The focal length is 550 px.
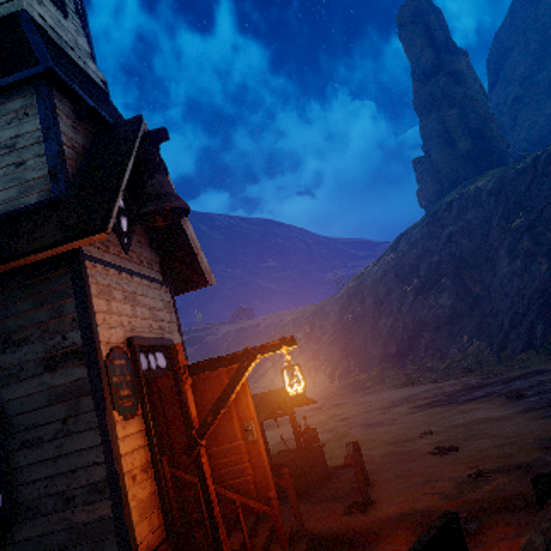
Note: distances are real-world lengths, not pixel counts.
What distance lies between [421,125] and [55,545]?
66.4 m

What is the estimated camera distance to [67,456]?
731 cm

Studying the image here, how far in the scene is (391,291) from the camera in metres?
50.5

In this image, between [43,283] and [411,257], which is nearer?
[43,283]

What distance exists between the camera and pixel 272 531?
30.6ft

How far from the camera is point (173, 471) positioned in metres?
8.28

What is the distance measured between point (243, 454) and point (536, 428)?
7905 mm

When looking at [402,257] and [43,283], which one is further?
[402,257]

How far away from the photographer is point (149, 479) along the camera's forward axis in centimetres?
811

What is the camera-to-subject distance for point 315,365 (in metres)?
49.3

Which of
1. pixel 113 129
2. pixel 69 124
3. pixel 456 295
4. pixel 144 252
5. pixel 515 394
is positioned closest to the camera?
pixel 69 124

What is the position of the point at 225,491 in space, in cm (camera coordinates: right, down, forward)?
(-73, 301, 814)

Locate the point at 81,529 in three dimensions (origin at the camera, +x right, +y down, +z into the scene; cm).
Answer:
(-243, 313, 717)

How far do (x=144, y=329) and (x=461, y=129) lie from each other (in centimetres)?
6168

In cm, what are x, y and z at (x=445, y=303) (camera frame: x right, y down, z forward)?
(1260, 194, 4180)

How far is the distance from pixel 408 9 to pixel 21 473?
74309mm

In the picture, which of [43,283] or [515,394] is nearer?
[43,283]

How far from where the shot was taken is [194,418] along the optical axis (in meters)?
7.11

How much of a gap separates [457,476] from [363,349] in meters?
36.0

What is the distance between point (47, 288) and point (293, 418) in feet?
26.0

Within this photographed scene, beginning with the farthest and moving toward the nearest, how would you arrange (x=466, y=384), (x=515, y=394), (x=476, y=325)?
(x=476, y=325) > (x=466, y=384) > (x=515, y=394)

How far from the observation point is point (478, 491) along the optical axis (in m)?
9.72

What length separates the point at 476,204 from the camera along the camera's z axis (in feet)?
156
